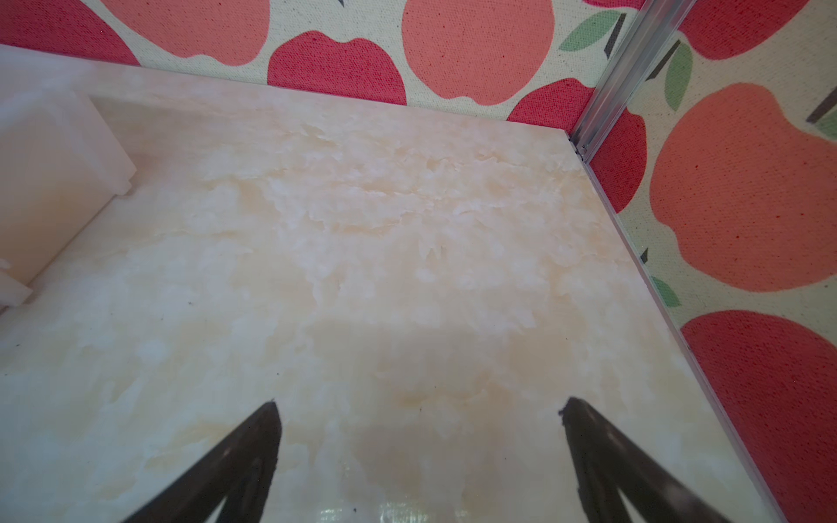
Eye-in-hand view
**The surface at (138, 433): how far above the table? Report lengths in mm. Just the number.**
0

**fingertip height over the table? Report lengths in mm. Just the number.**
88

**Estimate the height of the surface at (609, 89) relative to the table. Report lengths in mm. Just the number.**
66

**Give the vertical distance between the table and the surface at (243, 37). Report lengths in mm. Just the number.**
27

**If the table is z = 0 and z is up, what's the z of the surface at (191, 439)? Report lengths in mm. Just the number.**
0

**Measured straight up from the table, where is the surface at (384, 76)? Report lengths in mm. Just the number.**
21

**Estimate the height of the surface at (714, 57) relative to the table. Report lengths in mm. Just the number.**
132

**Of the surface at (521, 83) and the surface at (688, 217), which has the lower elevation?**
surface at (688, 217)

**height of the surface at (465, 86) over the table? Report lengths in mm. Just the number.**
31

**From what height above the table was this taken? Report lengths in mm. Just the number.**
192

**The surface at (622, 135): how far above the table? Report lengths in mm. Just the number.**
28

